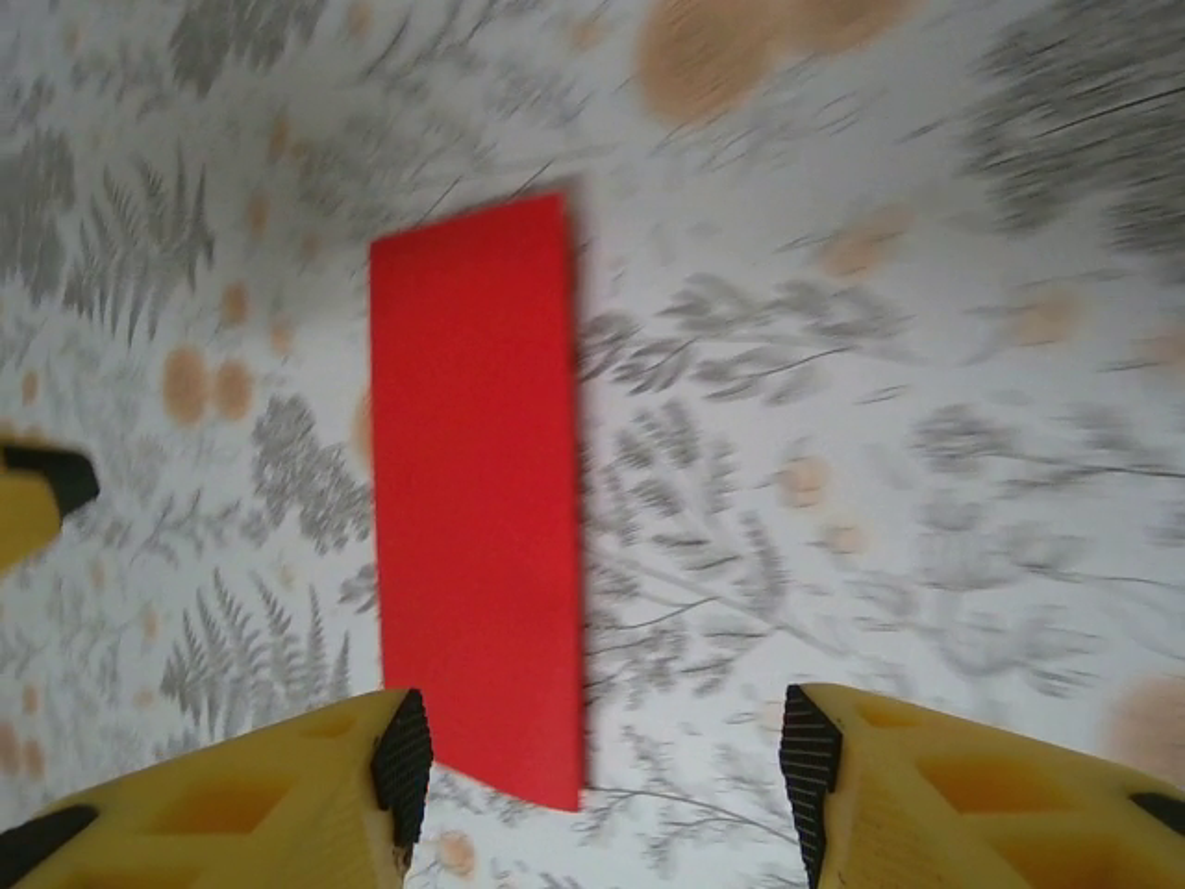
<question>Find the depth of the red paper. Answer in centimetres.</question>
<answer>25.0</answer>
<question>What is the real-world size of the red paper at its longest? Answer in centimetres.</question>
<answer>19.9</answer>
